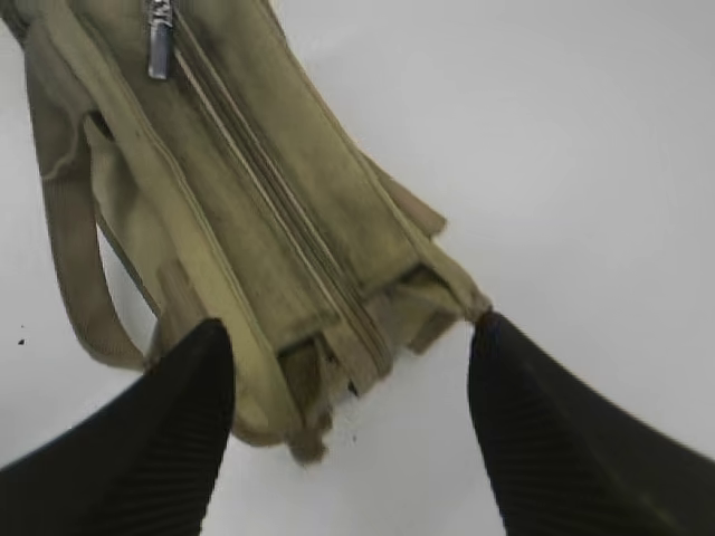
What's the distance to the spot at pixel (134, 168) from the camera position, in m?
0.239 m

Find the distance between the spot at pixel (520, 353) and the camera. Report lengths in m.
0.098 m

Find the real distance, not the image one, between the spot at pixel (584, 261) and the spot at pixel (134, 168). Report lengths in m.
0.345 m

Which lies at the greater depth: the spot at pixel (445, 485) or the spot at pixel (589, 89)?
the spot at pixel (589, 89)

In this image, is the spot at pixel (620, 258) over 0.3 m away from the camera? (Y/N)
Y

